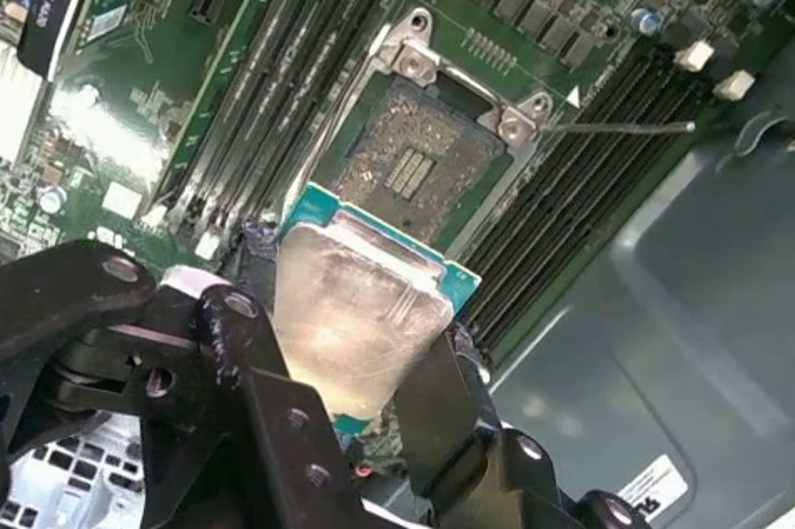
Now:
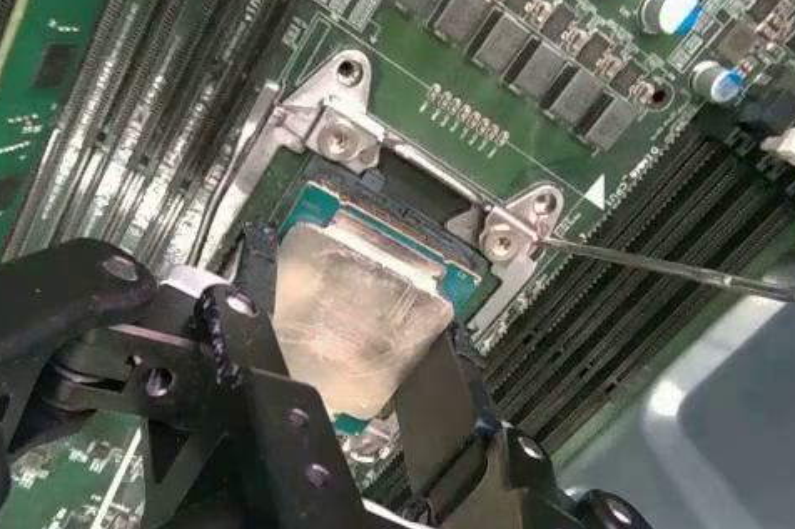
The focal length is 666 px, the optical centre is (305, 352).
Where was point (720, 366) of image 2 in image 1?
[661, 214]
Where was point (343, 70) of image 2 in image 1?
[415, 22]
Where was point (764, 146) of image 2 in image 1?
[674, 60]
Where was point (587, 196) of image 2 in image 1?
[567, 98]
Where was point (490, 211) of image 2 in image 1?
[505, 109]
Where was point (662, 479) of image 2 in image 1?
[621, 288]
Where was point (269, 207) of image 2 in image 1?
[367, 110]
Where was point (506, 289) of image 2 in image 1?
[516, 165]
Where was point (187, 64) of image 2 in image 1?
[323, 21]
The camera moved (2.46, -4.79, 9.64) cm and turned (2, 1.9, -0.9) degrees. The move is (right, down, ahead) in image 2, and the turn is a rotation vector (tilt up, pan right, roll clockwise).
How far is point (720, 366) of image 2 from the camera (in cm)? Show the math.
Same point in image 1: (661, 214)
Lens distortion: small
Without the rotation = (661, 214) rotated by (-2, -1.9, 0.9) degrees = (633, 245)
Shift in y = 245 − 366 = -121 px
Pixels from centre = 245 − 352 = -107 px
Depth = (focal length × move down − pixels from centre × move ahead) ÷ shift = (666 × (-4.79) − (-107) × 9.64) ÷ (-121) = (-3190.14 − (-1031.48)) ÷ (-121) = -2158.66 ÷ (-121) = 17.8 cm
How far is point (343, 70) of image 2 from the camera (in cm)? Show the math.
Same point in image 1: (415, 22)
Lens distortion: small
Without the rotation = (415, 22) rotated by (-2, -1.9, 0.9) degrees = (396, 54)
Shift in x = 396 − 343 = 53 px
Pixels from centre = 396 − 305 = 91 px
Depth = (focal length × move right − pixels from centre × move ahead) ÷ shift = (666 × 2.46 − 91 × 9.64) ÷ 53 = (1638.36 − 877.24) ÷ 53 = 761.12 ÷ 53 = 14.4 cm
